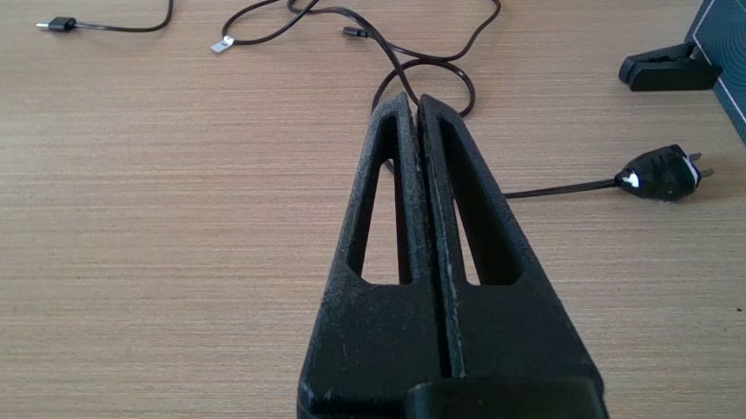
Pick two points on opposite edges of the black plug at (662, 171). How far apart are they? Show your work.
Actual size ≈ 3.1 cm
Edge pixels: (655, 150), (672, 200)
Size in pixels = √((672 - 655)² + (200 - 150)²) = 53 px
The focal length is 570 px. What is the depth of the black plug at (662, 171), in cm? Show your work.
Depth = focal length · actual size / size in pixels = 570 · 3.1 / 53 = 33.3 cm
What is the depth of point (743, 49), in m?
0.364
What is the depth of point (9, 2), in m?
0.489
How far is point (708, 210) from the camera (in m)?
0.332
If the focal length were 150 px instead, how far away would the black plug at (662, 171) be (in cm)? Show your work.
Depth = focal length · actual size / size in pixels = 150 · 3.1 / 53 = 8.8 cm
